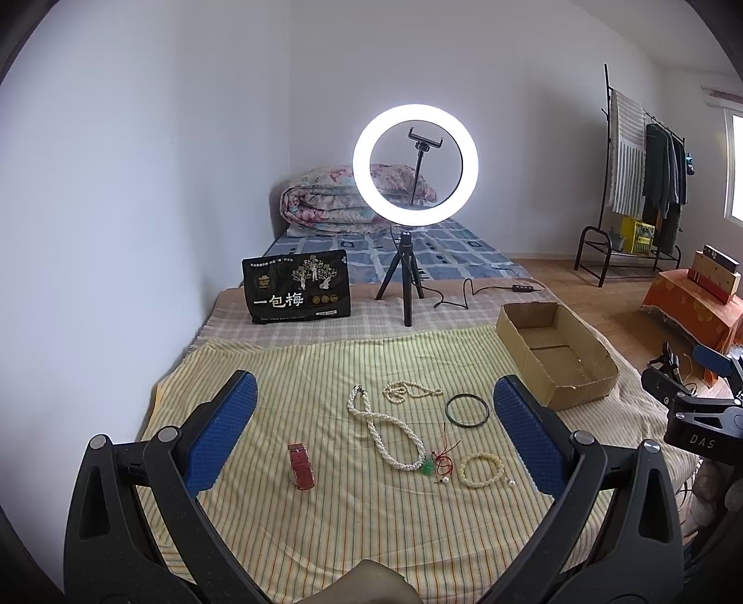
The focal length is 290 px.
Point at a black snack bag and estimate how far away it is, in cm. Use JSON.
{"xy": [297, 287], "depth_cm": 61.5}
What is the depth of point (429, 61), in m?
1.365
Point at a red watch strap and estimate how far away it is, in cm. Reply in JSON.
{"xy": [301, 466], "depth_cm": 26.9}
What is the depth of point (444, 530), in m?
0.232
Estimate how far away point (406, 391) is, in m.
0.441
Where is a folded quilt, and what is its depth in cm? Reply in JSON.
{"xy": [325, 200], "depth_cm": 126.0}
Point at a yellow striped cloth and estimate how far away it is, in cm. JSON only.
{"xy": [325, 525], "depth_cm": 24.1}
